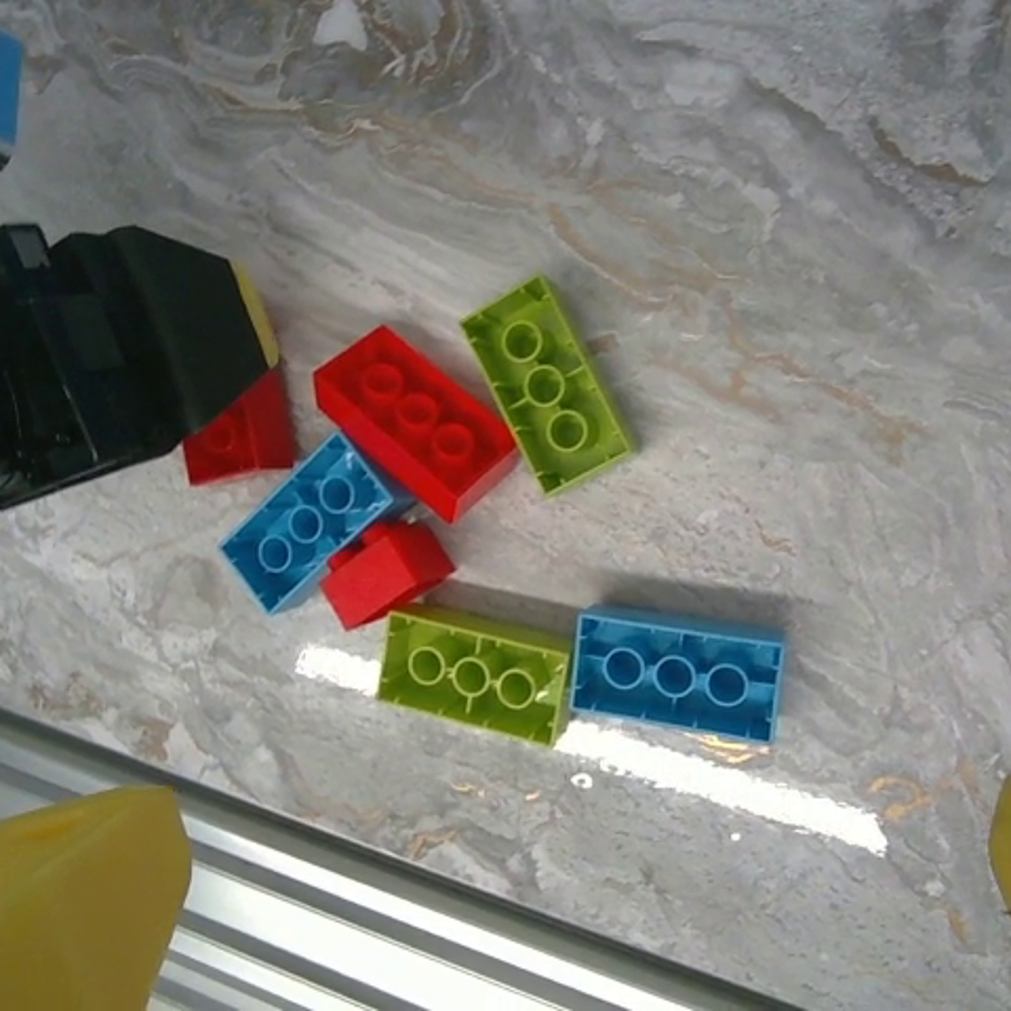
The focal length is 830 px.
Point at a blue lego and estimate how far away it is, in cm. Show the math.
Position in the image: (645, 664)
Opposite edges: (573, 657), (777, 687)
Size in pixels = sqrt((777 - 573)^2 + (687 - 657)^2) = 206 px
Real size ≈ 6.4 cm
Depth = focal length * real size / size in pixels = 830 * 6.4 / 206 = 25.8 cm
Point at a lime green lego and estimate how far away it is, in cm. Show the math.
Position in the image: (550, 394)
Opposite edges: (501, 300), (592, 474)
Size in pixels = sqrt((592 - 501)^2 + (474 - 300)^2) = 196 px
Real size ≈ 6.3 cm
Depth = focal length * real size / size in pixels = 830 * 6.3 / 196 = 26.7 cm
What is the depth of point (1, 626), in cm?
34.4
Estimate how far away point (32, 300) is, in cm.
19.8
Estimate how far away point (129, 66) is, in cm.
31.6
